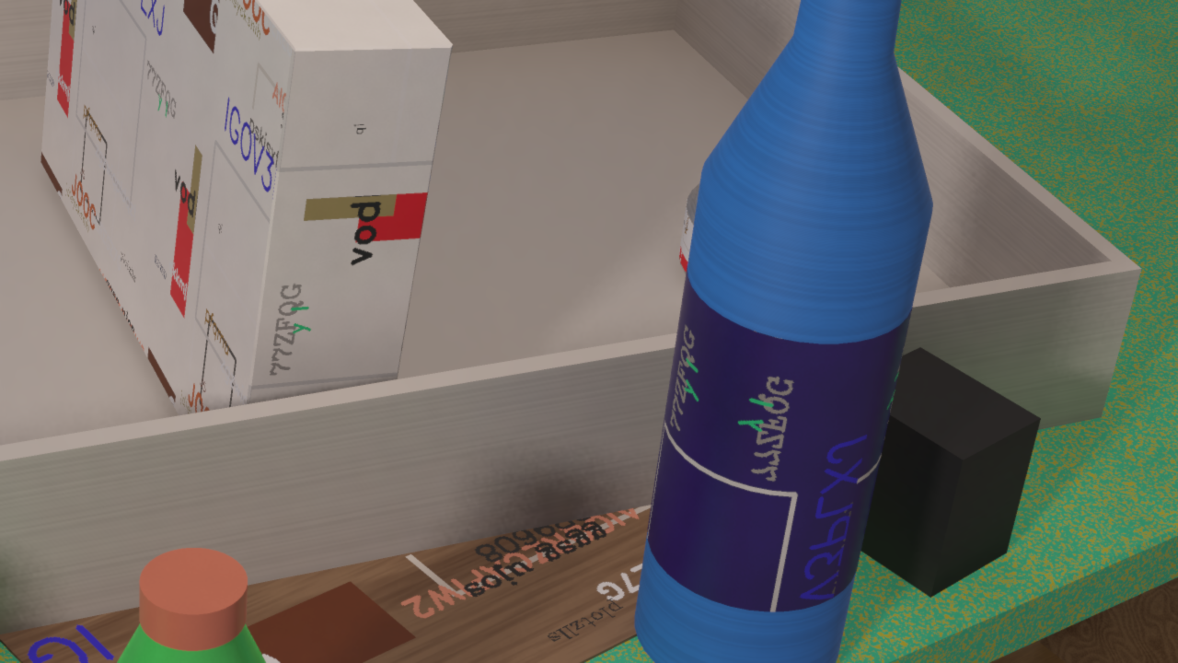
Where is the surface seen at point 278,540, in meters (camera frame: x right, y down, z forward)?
(-0.112, 0.075, 0.847)

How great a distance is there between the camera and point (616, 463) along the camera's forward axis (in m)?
0.900

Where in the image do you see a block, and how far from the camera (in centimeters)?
(947, 475), 86.6 centimeters

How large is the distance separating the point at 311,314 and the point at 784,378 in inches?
7.31

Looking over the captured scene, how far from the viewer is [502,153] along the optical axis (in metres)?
1.152

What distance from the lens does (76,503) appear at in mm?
799

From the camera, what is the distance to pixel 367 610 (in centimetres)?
84.7

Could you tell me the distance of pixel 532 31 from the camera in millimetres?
1257

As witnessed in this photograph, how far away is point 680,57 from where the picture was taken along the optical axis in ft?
4.159

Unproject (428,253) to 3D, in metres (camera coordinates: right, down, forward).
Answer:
(-0.073, -0.035, 1.063)

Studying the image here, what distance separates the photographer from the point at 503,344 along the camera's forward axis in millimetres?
1005

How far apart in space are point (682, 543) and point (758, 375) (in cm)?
8.0

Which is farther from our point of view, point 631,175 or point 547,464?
point 631,175

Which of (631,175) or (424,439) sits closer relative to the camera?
(424,439)

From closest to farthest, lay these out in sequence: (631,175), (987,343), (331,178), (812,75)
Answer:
1. (812,75)
2. (331,178)
3. (987,343)
4. (631,175)

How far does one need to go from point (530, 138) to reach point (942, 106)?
8.30 inches

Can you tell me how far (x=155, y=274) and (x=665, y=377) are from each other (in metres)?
0.214

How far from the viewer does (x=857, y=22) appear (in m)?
0.714
